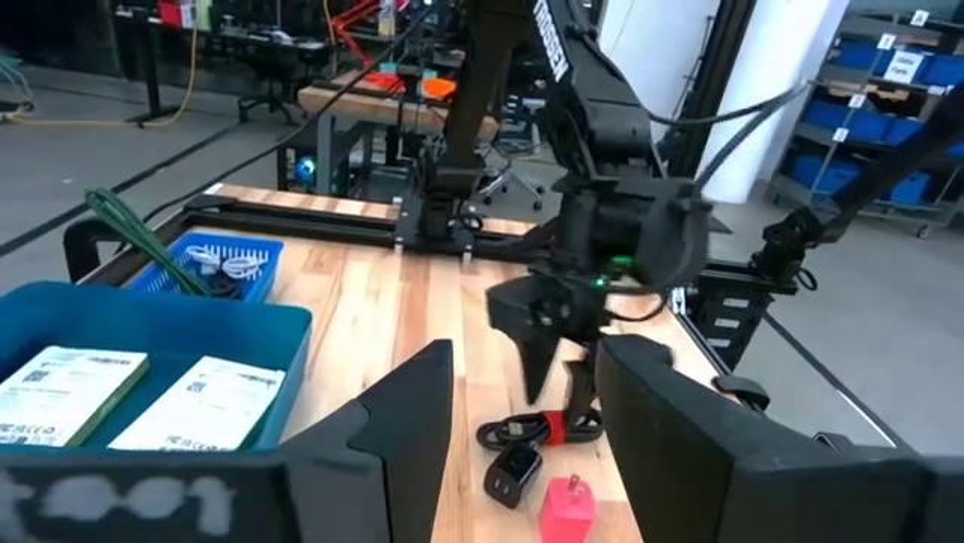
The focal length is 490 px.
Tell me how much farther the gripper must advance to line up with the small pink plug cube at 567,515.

17.5 cm more.

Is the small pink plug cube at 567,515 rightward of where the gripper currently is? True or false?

true

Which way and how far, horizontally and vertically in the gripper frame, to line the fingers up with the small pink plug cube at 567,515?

Go 4.9 cm right and 22.7 cm down.

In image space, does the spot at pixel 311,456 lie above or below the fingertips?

In the picture, the spot at pixel 311,456 is below the fingertips.

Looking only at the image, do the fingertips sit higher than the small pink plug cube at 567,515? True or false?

True.

